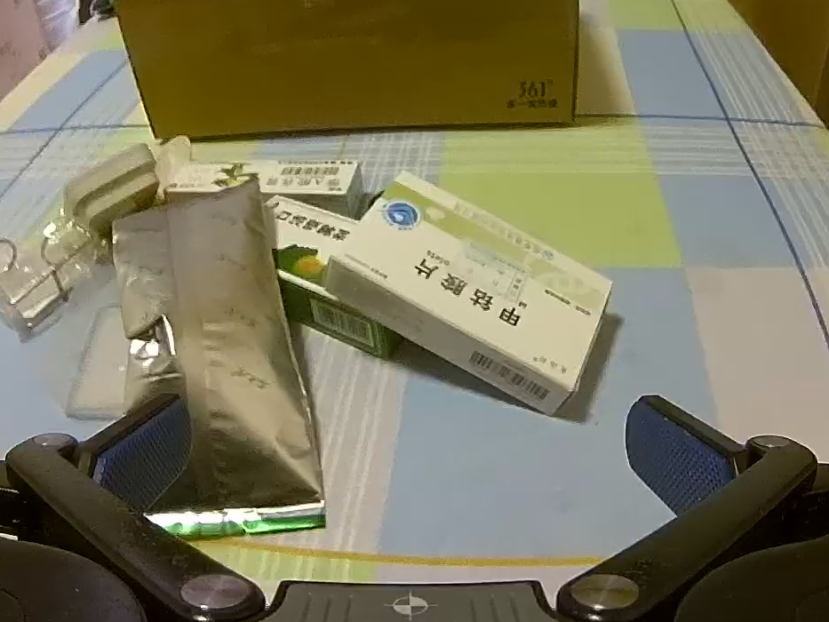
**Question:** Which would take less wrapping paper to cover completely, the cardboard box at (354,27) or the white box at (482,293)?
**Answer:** the white box

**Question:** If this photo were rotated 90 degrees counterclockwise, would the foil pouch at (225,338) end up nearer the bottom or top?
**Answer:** bottom

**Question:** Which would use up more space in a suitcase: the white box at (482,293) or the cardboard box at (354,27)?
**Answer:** the cardboard box

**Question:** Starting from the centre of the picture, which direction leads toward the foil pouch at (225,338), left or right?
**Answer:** left

